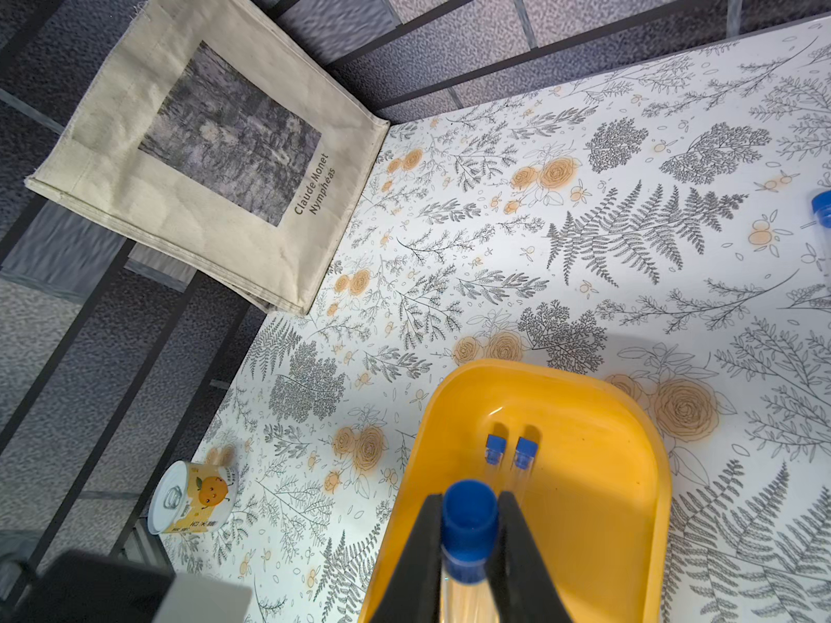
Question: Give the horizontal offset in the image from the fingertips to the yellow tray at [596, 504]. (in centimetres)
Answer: 8.9 centimetres right

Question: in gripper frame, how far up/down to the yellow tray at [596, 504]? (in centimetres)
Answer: 12.7 centimetres down

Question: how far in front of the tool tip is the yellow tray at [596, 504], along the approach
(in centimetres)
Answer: 9.7 centimetres

